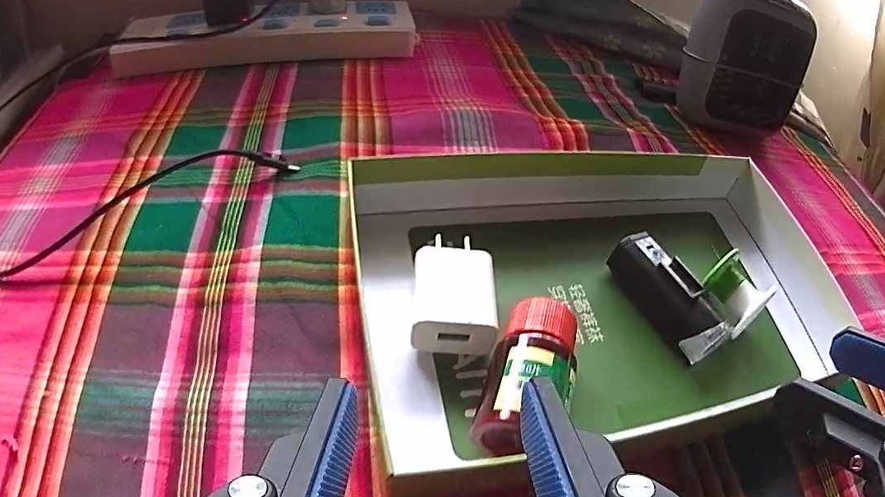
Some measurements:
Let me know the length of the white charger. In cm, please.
approximately 4.5 centimeters
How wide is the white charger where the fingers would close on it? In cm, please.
approximately 3.2 centimeters
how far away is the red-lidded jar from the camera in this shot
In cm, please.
approximately 17.4 centimeters
